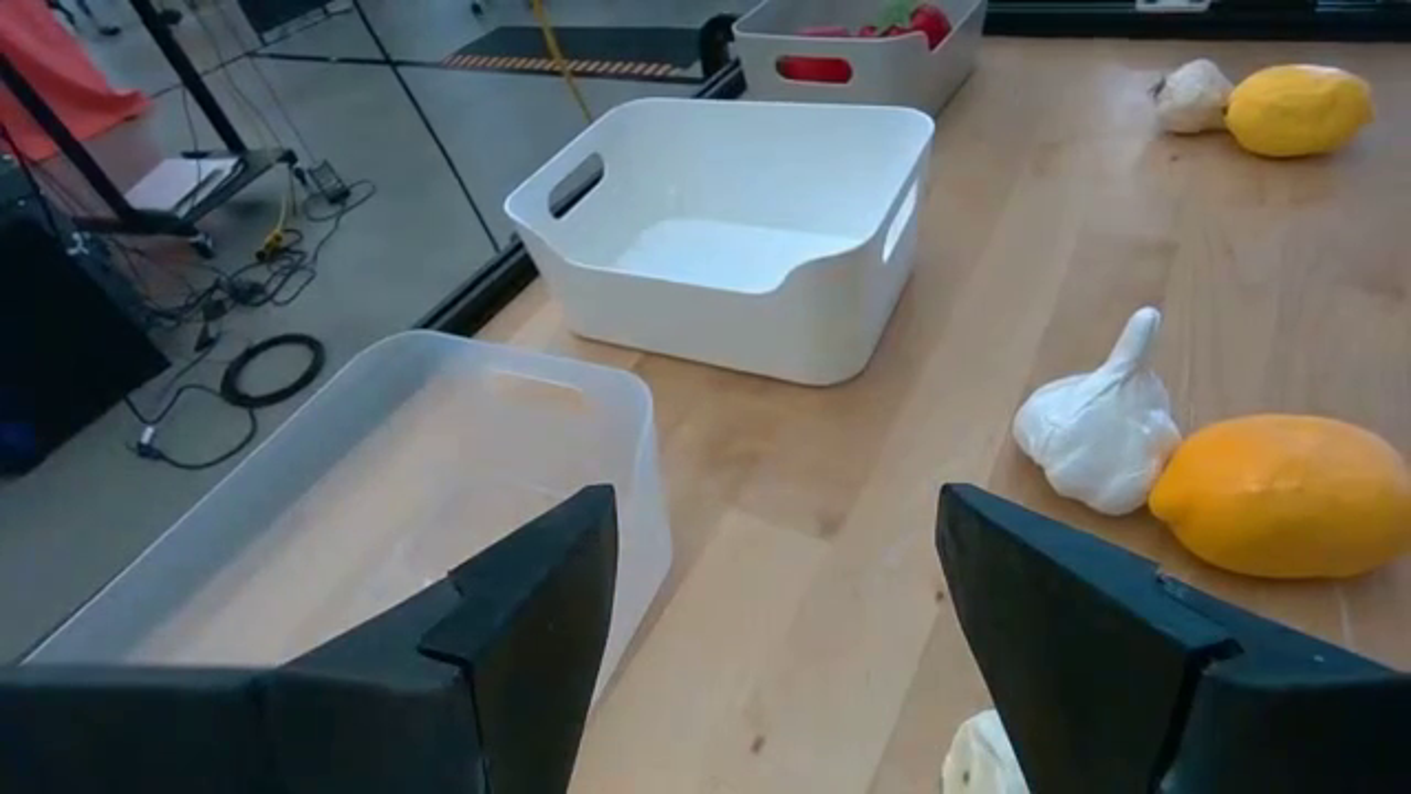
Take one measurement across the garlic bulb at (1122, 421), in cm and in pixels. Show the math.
True span ≈ 4.3 cm
Edges: (1085, 374), (1161, 471)
Span in pixels = sqrt((1161 - 1085)^2 + (471 - 374)^2) = 123 px
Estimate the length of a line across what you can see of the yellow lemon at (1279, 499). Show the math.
True span ≈ 5.3 cm
Edges: (1279, 415), (1279, 576)
Span in pixels = 576 - 415 = 161 px
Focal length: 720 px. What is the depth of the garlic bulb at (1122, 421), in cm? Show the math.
Depth = focal length * true span / span in pixels = 720 * 4.3 / 123 = 25.2 cm
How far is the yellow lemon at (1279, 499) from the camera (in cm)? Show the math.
Depth = focal length * true span / span in pixels = 720 * 5.3 / 161 = 23.7 cm
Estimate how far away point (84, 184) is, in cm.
244.8
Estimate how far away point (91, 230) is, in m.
2.46
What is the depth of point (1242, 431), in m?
0.24
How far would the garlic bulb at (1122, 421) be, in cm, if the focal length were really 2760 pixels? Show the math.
Depth = focal length * true span / span in pixels = 2760 * 4.3 / 123 = 96.5 cm
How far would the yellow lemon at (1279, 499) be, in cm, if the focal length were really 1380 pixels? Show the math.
Depth = focal length * true span / span in pixels = 1380 * 5.3 / 161 = 45.4 cm
